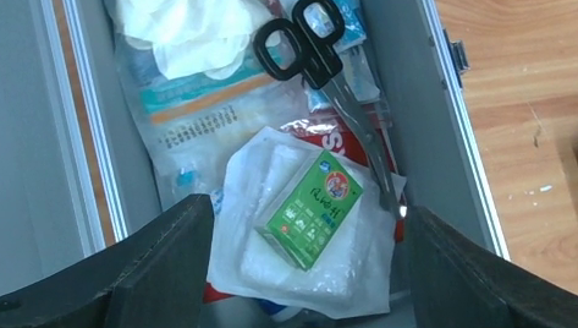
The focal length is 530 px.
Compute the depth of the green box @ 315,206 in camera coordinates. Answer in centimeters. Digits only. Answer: 27.6
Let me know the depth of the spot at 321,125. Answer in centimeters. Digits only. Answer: 31.3
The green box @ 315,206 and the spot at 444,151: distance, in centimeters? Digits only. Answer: 7.1
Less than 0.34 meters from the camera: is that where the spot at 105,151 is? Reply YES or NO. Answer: YES
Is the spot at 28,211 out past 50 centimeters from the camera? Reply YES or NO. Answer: NO
